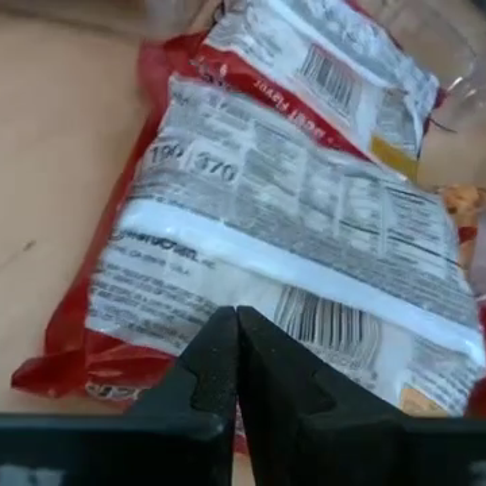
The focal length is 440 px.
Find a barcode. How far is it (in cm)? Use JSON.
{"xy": [324, 324], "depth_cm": 12.4}
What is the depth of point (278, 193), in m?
0.141
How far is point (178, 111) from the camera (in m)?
0.148
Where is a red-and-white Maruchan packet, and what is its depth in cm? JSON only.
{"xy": [300, 53], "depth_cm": 18.4}
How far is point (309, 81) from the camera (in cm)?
18.0
